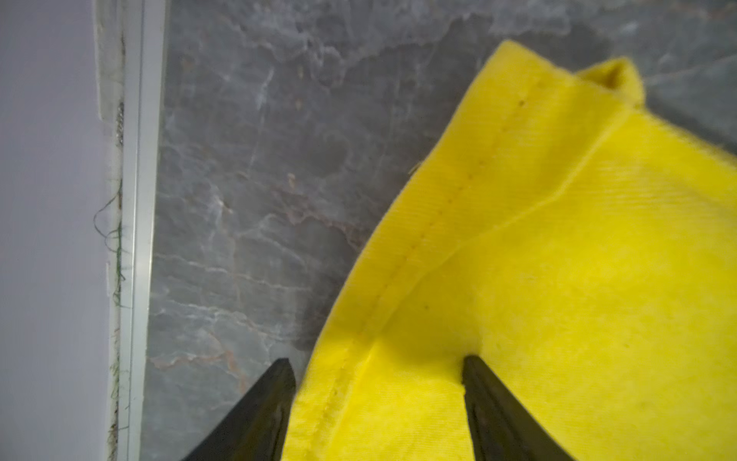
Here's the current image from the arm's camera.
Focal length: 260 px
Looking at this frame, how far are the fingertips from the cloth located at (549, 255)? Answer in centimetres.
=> 7.1
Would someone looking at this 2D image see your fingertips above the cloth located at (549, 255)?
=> no
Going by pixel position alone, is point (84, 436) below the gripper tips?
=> yes
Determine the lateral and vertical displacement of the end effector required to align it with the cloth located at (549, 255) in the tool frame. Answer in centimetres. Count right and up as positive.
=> [5.5, 4.4]
